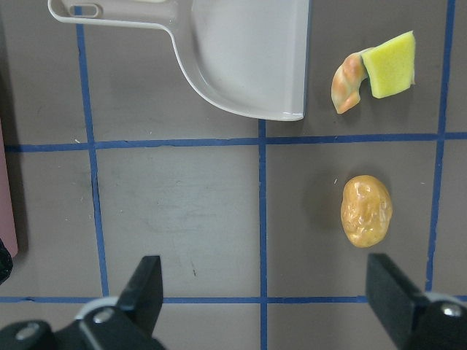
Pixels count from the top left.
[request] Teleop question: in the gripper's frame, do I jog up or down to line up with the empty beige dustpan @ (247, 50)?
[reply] up
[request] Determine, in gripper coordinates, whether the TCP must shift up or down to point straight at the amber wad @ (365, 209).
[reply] down
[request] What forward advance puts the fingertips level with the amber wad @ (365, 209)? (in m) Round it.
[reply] about 0.27 m
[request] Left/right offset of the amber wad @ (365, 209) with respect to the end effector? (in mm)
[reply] right 144 mm
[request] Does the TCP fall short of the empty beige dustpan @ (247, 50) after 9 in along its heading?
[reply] yes
